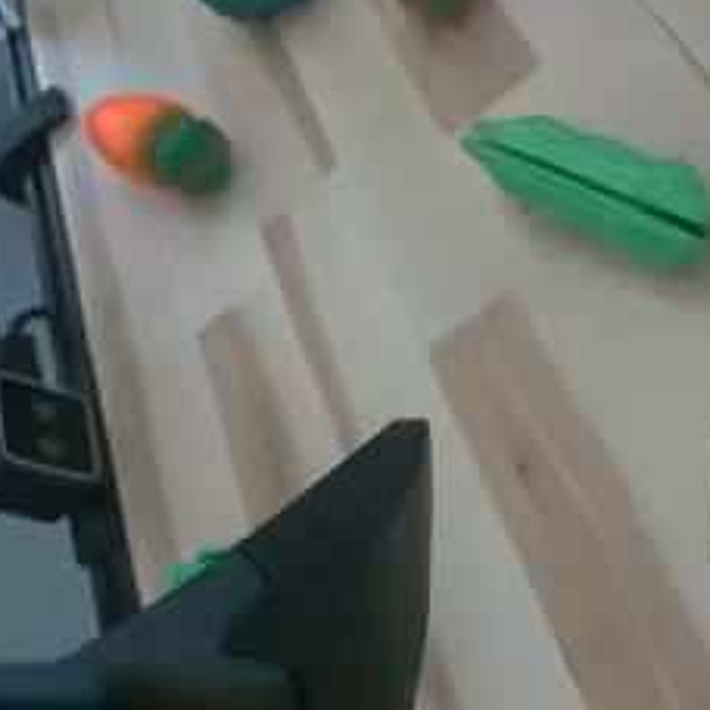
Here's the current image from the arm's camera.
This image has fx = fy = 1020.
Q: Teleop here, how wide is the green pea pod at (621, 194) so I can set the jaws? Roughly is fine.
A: 3cm
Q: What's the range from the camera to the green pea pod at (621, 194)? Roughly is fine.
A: 31cm
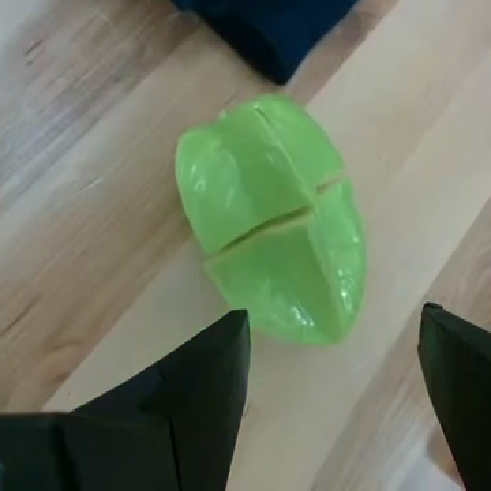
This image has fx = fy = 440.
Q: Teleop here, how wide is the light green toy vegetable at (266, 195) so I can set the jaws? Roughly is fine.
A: 5cm
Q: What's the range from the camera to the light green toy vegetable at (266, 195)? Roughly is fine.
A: 12cm
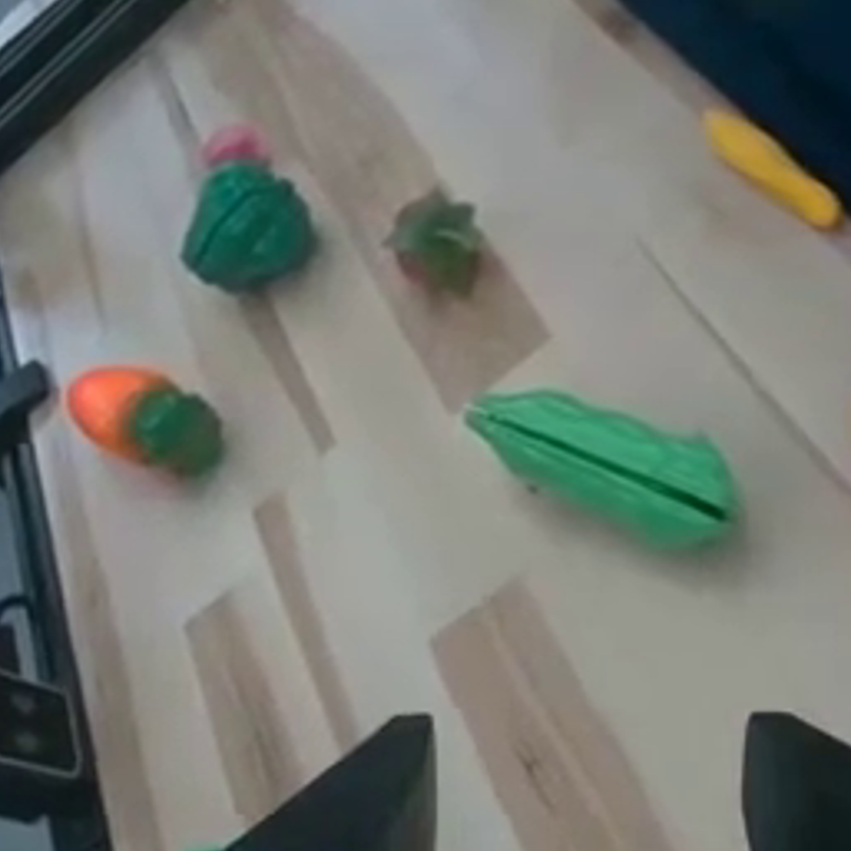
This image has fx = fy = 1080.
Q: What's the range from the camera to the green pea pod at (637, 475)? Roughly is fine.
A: 31cm
